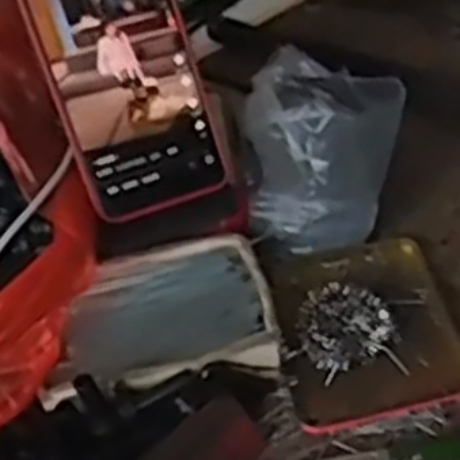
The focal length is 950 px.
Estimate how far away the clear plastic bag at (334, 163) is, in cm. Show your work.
Endpoints: (295, 48), (295, 252)
True size: about 12.5 cm
Size in pixels = 252 - 48 = 204 px
Depth = focal length * true size / size in pixels = 950 * 12.5 / 204 = 58.2 cm
